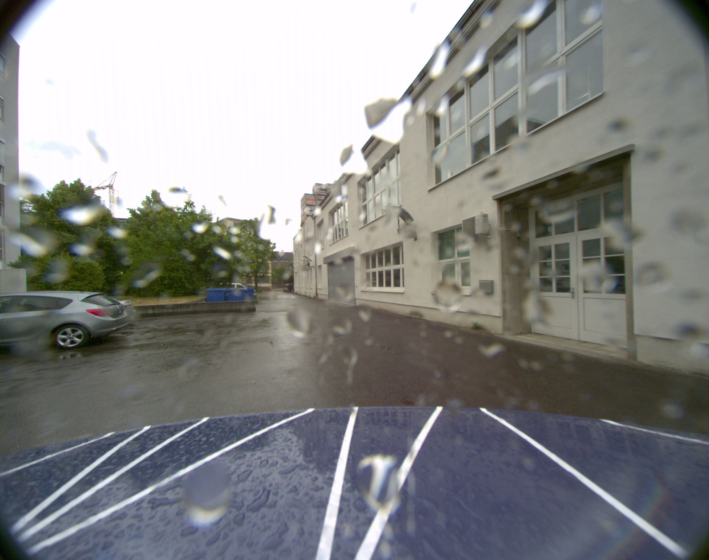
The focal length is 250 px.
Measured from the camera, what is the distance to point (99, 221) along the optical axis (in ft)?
90.5

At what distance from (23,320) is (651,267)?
42.0ft

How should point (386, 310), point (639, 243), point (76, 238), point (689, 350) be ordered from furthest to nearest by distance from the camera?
point (76, 238) > point (386, 310) > point (639, 243) > point (689, 350)

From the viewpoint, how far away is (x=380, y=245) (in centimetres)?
1223

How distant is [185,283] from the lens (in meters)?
19.0

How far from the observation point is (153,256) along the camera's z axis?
62.2 feet

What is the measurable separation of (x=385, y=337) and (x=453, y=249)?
155 inches

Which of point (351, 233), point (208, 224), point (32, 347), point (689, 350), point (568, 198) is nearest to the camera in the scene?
point (689, 350)

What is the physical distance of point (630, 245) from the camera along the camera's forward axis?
4.05 meters

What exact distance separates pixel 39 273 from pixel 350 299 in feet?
63.1

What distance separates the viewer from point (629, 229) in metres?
4.06

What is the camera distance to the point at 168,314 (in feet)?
38.2

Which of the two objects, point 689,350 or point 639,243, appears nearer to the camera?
point 689,350

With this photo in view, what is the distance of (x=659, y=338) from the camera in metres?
3.77

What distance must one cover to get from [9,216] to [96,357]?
22.8 m

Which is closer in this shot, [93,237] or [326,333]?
[326,333]

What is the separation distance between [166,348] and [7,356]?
11.8 feet

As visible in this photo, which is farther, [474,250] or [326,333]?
[326,333]

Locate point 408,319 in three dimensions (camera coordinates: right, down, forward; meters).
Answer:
(2.16, 1.50, 10.24)

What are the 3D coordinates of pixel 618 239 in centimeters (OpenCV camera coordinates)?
(497, -82, 471)

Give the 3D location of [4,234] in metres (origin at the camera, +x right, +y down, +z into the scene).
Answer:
(-24.74, -3.38, 17.54)

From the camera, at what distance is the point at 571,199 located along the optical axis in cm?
526

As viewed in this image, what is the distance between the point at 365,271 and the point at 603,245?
35.6 ft
